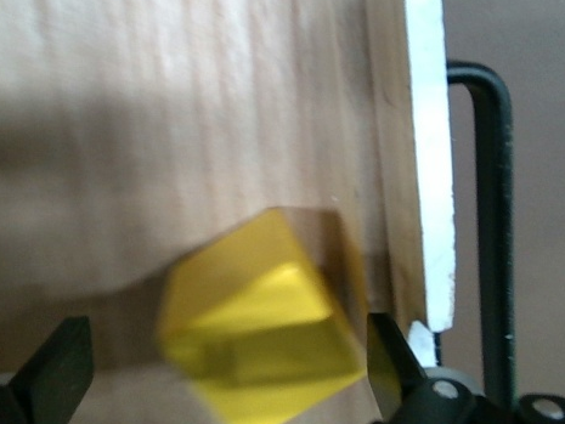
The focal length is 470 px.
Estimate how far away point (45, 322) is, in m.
0.197
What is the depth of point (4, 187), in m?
0.183
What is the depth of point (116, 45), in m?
0.176
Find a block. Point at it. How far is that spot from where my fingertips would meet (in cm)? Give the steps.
Where the fingertips would meet: at (229, 322), depth ≈ 16.4 cm
Block: at (253, 326), depth ≈ 15.1 cm
Forward = object depth - fingertip depth = 15.1 - 16.4 = -1.3 cm
Right of the fingertips ≈ 0.8 cm
Down from the fingertips ≈ -0.3 cm
Distance = sqrt(forward^2 + right^2 + down^2) = sqrt((-1.3)^2 + 0.8^2 + (-0.3)^2) = 1.6 cm
